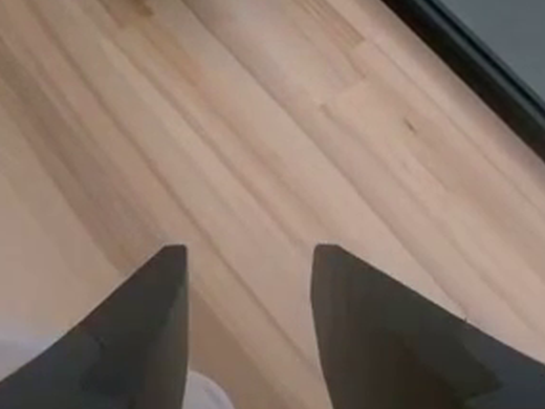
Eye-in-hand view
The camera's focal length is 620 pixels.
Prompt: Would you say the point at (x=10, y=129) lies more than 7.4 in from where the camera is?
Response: Yep.

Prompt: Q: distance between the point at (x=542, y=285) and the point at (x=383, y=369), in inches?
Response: ~13.9 in.

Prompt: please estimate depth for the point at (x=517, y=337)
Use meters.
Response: ~0.379 m.

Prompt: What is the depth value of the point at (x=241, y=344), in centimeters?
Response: ~32.4 cm.

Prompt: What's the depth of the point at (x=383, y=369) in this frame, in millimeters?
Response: ~80 mm.

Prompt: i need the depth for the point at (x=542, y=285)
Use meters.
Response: ~0.399 m.

